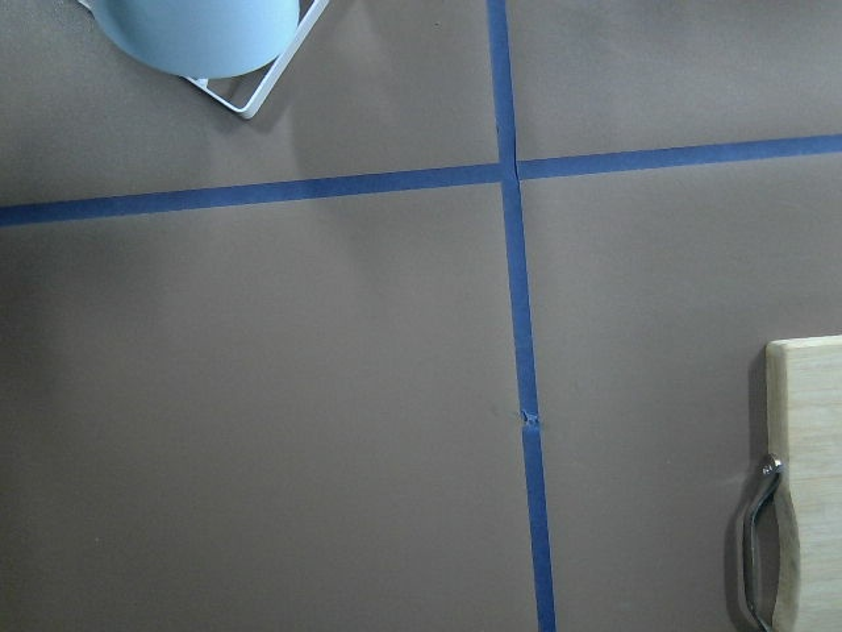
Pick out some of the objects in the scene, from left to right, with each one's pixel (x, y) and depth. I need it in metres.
1. light blue bowl: [196, 38]; 0.206 m
2. wooden cutting board: [804, 375]; 0.324 m

